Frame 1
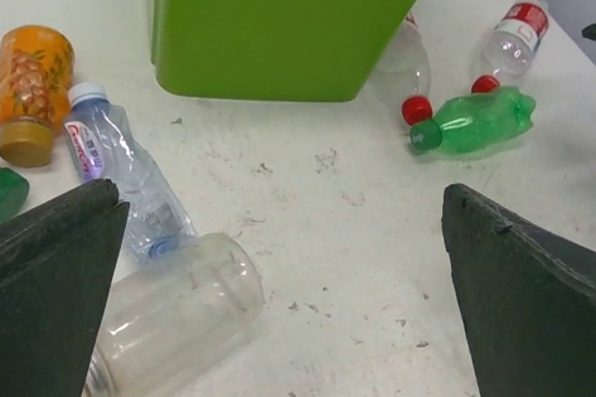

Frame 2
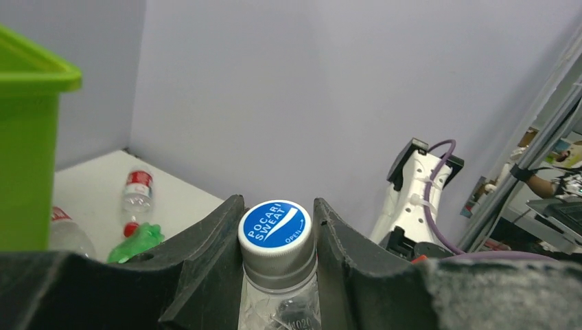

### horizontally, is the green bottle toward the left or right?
left

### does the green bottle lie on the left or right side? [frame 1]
right

